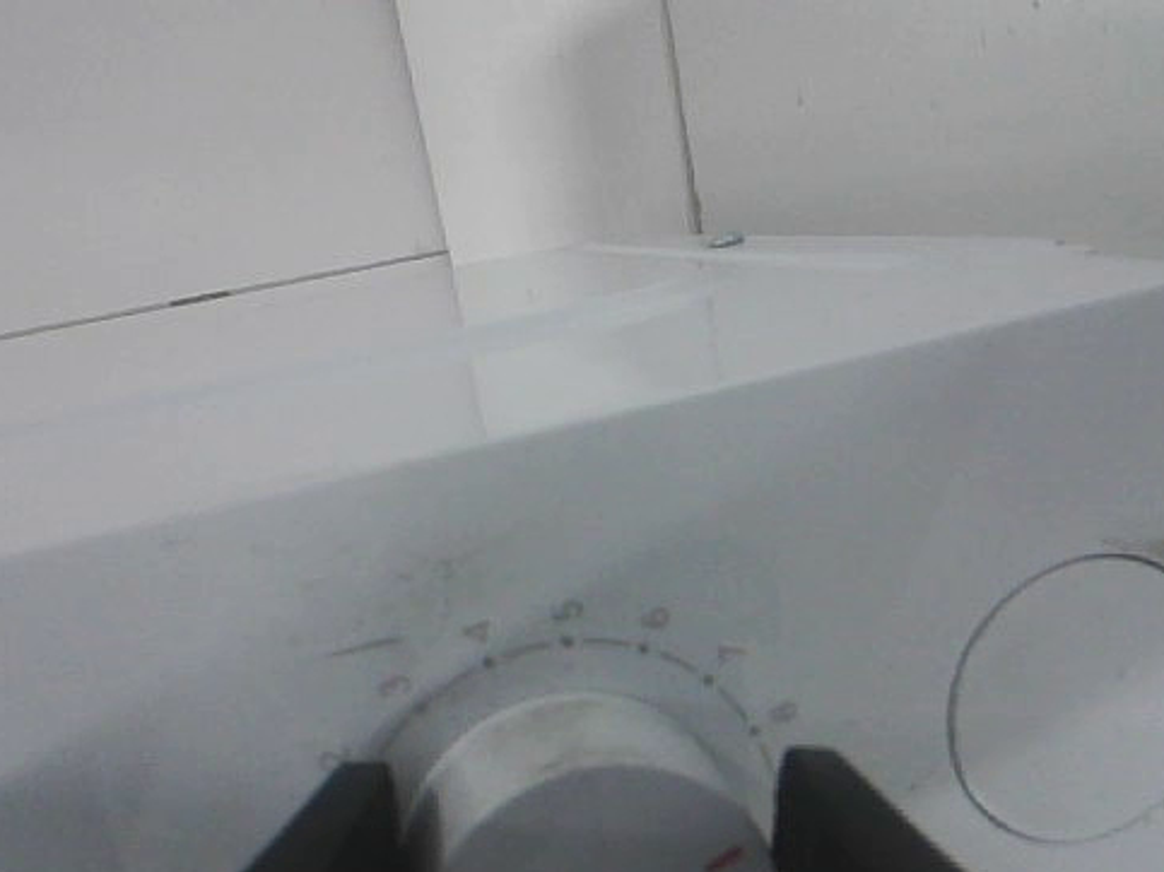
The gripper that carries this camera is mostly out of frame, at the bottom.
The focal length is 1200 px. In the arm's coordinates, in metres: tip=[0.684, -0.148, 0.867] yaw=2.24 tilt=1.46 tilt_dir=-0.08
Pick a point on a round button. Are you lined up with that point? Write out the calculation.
Round button: pixel (1083, 697)
Going straight down, the gripper lands at: (566, 848)
Error right in the picture ≈ -0.008 m (measured parallel to the ground, though from here the point appears right of the landing spot)
Error up in the picture ≈ -0.009 m (measured parallel to the ground, though from here the point appears above the landing spot)
Picture right, in the arm's axes = (cos(yaw), sin(yaw)) = (cos(2.24), sin(2.24)) = (-0.620, 0.784)
Picture up, in the arm's axes = (-sin(yaw), cos(yaw)) = (-0.784, -0.620)
Move = error right * picture right + error up * picture up = -0.008 * (-0.620, 0.784) + (-0.009) * (-0.784, -0.620) = (0.012, -0.001) m
New position = tip + move = (0.684, -0.148) + (0.012, -0.001) = (0.696, -0.149) m
Length of the move = sqrt(0.012^2 + (-0.001)^2) = 0.012 m
Lined up (within 0.02 m)? 0.012 < 0.02, so yes
